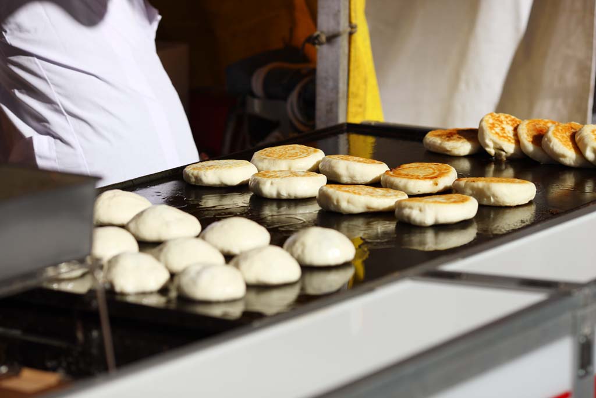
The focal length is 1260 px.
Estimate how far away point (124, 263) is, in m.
1.256
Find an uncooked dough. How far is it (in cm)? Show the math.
Location: (163, 224)
Endpoints: (126, 225), (200, 224)
Span in the image = √((200 − 126)² + (225 − 224)²) = 74 px
Physical span ≈ 8.1 cm
Depth = focal length × physical span / span in the image = 1260 × 8.1 / 74 = 137.9 cm
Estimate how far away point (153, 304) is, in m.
1.214
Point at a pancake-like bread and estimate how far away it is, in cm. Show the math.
Location: (358, 199)
Endpoints: (316, 197), (405, 197)
Span in the image = 405 − 316 = 89 px
Physical span ≈ 10.6 cm
Depth = focal length × physical span / span in the image = 1260 × 10.6 / 89 = 150.1 cm
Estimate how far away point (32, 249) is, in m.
1.038
